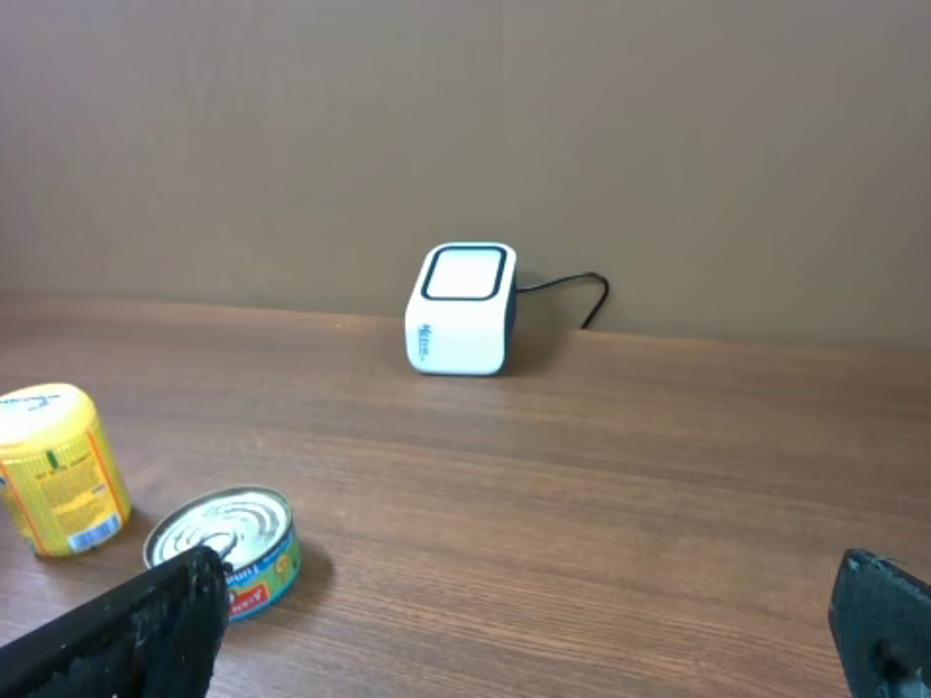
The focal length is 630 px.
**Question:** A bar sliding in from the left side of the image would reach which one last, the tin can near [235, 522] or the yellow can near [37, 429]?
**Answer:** the tin can

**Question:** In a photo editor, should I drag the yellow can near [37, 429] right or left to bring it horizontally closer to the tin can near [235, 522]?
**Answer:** right

